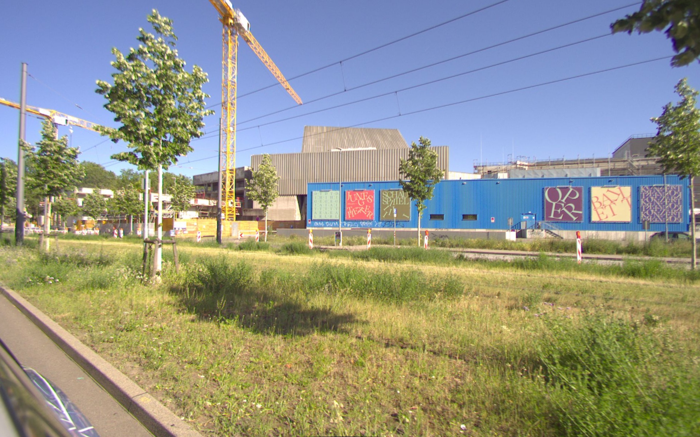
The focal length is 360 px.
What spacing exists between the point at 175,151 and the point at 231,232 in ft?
174

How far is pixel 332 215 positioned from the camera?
180 feet

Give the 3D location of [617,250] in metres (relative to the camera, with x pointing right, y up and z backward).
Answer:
(17.64, -2.08, -23.54)

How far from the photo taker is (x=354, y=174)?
74.6 m

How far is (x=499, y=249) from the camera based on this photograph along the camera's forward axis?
27454 mm

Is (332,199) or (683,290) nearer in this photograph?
(683,290)

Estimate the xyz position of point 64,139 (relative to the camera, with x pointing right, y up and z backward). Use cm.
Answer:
(-1217, 329, -1579)

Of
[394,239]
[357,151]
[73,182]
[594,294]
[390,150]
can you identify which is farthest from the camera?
[357,151]

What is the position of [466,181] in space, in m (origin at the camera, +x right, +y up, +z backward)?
(16.81, 4.86, -50.05)

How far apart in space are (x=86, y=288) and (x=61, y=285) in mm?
1564

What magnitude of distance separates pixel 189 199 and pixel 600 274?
1203 inches

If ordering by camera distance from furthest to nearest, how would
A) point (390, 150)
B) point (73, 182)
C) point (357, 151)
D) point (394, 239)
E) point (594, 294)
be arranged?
1. point (357, 151)
2. point (390, 150)
3. point (394, 239)
4. point (73, 182)
5. point (594, 294)

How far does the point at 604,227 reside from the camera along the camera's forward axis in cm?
4553

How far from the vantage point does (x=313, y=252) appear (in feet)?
61.9

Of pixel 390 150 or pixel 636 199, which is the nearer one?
pixel 636 199

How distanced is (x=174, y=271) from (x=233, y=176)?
68925 millimetres

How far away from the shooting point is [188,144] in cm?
920

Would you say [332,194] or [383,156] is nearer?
[332,194]

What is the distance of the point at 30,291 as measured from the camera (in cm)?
743

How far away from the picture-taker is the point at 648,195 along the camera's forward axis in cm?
4434

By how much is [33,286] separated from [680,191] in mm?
58983

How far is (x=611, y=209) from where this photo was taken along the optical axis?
45292mm

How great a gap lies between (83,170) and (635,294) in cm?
1995
